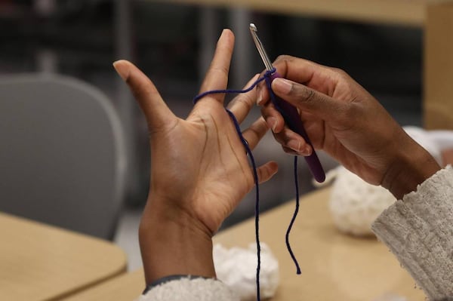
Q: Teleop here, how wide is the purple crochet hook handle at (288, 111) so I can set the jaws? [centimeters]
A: That'd be about 1.2 centimeters.
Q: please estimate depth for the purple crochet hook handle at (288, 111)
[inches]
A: Roughly 38.2 inches.
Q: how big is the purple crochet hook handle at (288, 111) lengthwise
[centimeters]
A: Approximately 14.5 centimeters.
